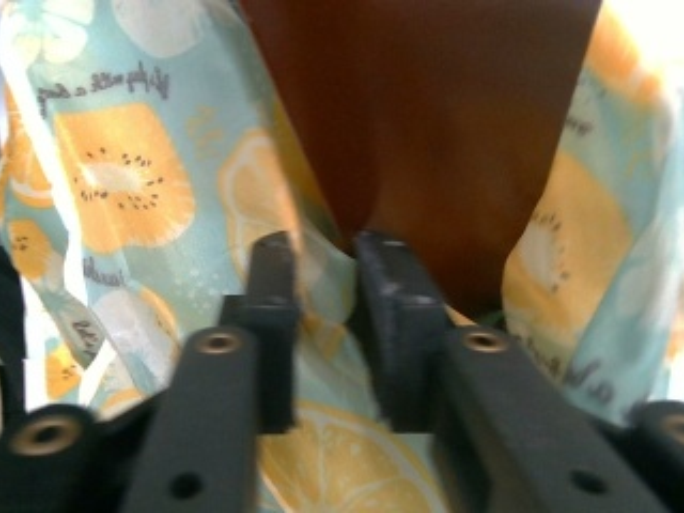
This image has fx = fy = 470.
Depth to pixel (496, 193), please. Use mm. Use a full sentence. From where the picture was taken, pixel (496, 193) is about 131 mm away.
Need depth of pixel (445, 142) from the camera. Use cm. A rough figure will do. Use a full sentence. From the viewpoint of this photo, pixel (445, 142) is 10 cm away.
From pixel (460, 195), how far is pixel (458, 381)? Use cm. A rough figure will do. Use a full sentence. Pixel (460, 195) and pixel (458, 381) sit about 6 cm from each other.
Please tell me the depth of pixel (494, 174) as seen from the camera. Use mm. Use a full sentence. In this image, the depth of pixel (494, 174) is roughly 128 mm.
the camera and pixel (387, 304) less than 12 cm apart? Yes.
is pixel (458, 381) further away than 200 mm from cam No.
